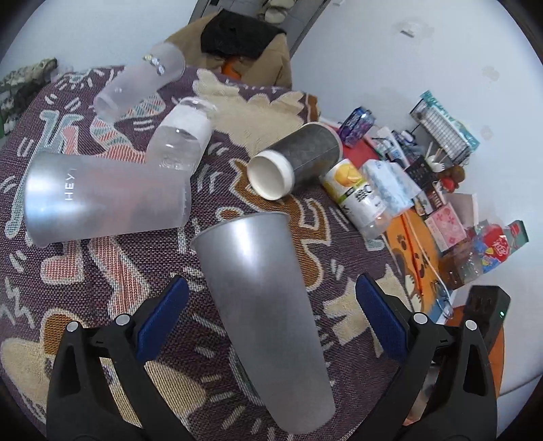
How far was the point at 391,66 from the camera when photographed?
2.446 feet

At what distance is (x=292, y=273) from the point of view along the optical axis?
13.8 cm

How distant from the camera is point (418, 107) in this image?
566mm

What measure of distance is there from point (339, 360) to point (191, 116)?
1.101 feet

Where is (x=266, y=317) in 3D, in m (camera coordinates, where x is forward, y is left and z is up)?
(0.123, 0.003, -0.064)

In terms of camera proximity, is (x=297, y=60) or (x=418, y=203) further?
(x=297, y=60)

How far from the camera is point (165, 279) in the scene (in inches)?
6.60

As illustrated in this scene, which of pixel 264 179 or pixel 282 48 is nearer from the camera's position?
pixel 264 179

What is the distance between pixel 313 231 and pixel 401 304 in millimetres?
210

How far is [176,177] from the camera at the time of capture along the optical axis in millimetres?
168

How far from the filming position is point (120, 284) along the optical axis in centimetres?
14.3

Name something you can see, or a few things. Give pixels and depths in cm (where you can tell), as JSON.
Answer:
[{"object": "dark paper cup", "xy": [298, 159], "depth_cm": 24.6}, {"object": "lemon label", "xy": [356, 193], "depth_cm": 30.0}, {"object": "frosted grey cup", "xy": [261, 312], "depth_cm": 12.4}, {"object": "patterned cloth", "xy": [101, 271], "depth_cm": 13.9}, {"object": "clear bottle", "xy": [181, 139]}]

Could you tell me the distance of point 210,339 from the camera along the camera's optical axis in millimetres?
157

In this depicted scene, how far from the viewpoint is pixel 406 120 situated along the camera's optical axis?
2.496 feet

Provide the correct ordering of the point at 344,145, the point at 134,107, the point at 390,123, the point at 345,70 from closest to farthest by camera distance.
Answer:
the point at 134,107
the point at 344,145
the point at 390,123
the point at 345,70

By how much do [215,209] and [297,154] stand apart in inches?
4.70

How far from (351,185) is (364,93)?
986 mm

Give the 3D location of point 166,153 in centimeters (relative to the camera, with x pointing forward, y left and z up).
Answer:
(18.1, 10.4, 6.4)
